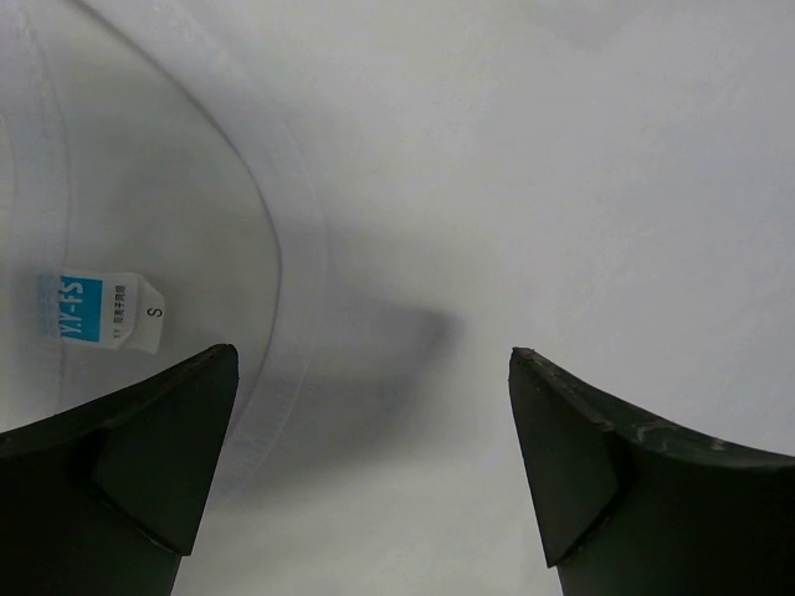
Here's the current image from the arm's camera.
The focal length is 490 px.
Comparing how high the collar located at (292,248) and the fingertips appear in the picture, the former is higher.
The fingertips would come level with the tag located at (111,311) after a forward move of 0.6 centimetres.
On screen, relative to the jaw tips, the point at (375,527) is lower.
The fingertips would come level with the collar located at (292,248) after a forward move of 2.7 centimetres.
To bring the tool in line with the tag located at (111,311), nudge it left.
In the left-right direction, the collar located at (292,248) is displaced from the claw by 2.5 centimetres to the left.
